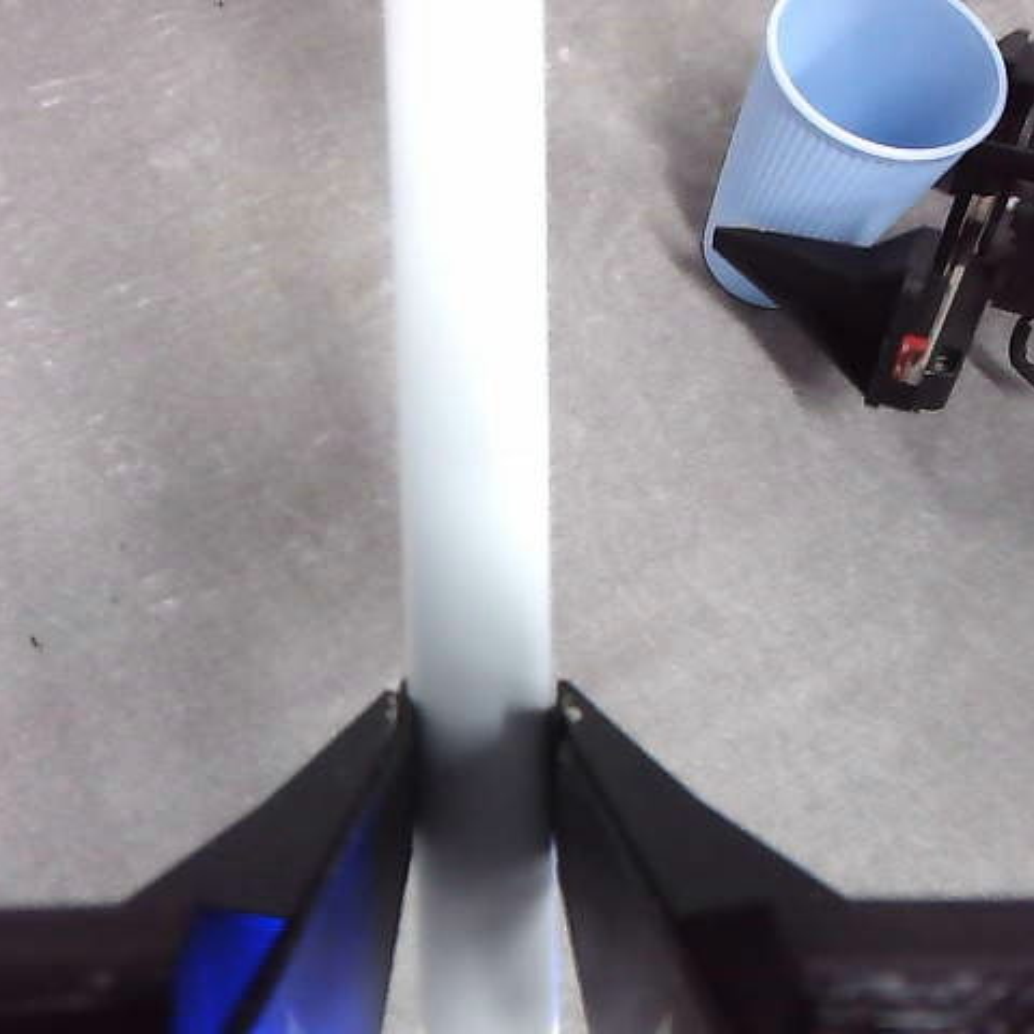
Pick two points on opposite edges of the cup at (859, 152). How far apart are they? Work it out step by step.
True size ≈ 7.2 cm
Edges: (739, 114), (938, 178)
Size in pixels = √((938 − 739)² + (178 − 114)²) = 209 px
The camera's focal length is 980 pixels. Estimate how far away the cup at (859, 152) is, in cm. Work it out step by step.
Depth = focal length × true size ÷ size in pixels = 980 × 7.2 ÷ 209 = 33.8 cm
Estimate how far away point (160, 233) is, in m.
0.396
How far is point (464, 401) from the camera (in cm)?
11.2
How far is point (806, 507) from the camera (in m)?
0.380
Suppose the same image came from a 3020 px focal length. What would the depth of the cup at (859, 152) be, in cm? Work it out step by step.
Depth = focal length × true size ÷ size in pixels = 3020 × 7.2 ÷ 209 = 104.0 cm
